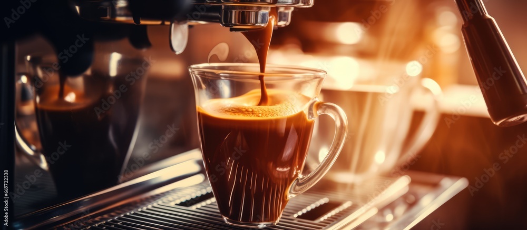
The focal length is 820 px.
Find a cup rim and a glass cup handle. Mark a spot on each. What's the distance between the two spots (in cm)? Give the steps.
Cup rim: pixel (255, 75), depth ≈ 45.7 cm
Glass cup handle: pixel (333, 149), depth ≈ 48.2 cm
Difference across the image ≈ 6.2 cm
Depth difference = 48.2 - 45.7 = 2.5 cm
Total distance = sqrt(difference across the image^2 + depth difference^2) = sqrt(6.2^2 + 2.5^2) = 6.7 cm
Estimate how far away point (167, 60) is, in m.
0.564
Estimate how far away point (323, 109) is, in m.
0.477
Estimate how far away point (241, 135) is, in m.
0.461
